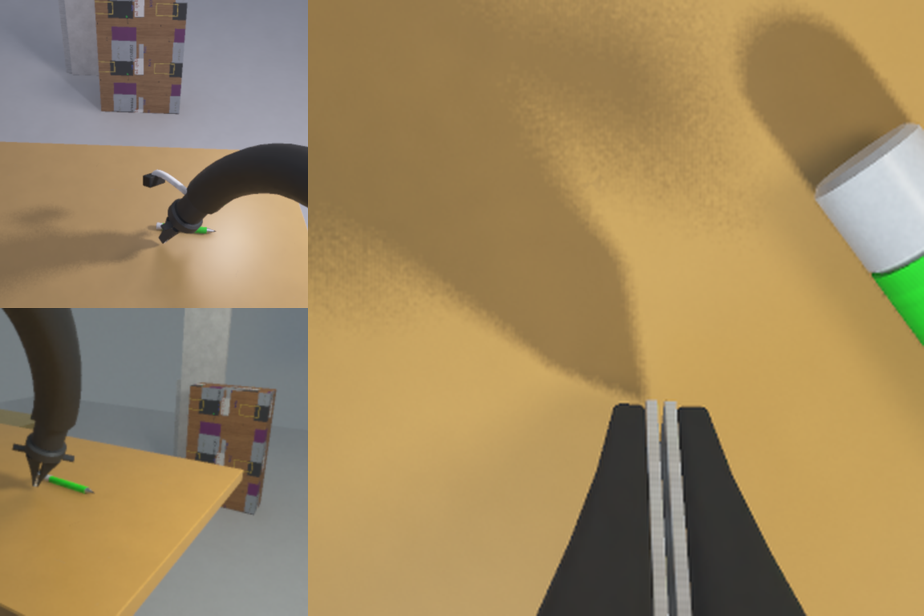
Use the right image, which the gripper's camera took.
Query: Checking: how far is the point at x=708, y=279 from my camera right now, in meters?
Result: I'd estimate 0.129 meters.
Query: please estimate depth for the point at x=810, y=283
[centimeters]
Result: Maybe 12.5 centimeters.
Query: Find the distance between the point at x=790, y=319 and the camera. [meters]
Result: Close to 0.127 meters.
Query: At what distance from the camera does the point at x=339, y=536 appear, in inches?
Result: 6.3 inches or so.
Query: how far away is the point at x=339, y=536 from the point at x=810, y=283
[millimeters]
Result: Just about 98 millimeters.
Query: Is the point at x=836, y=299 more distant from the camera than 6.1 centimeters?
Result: yes
